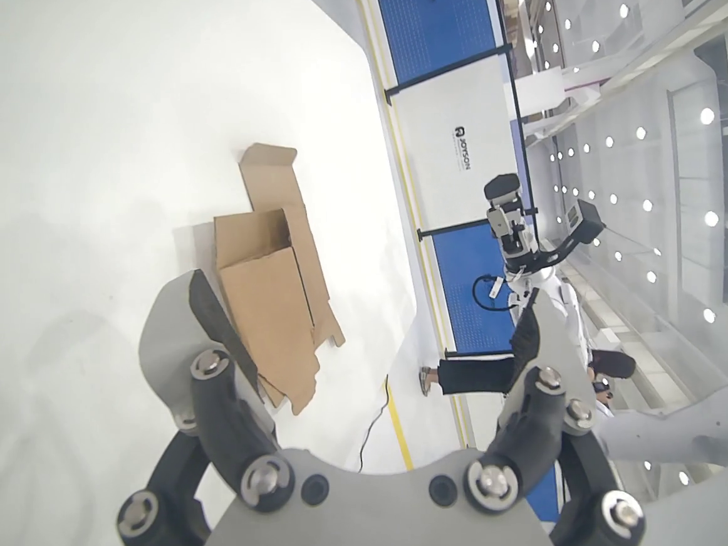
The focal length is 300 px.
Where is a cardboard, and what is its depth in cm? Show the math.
Position in the image: (268, 262)
Opposite edges: (243, 157), (306, 404)
Apparent size = √((306 - 243)² + (404 - 157)²) = 255 px
True size ≈ 22.7 cm
Depth = focal length · true size / apparent size = 300 · 22.7 / 255 = 26.7 cm
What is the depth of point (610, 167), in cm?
558.2
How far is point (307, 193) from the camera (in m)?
0.35
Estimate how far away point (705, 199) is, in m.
4.02
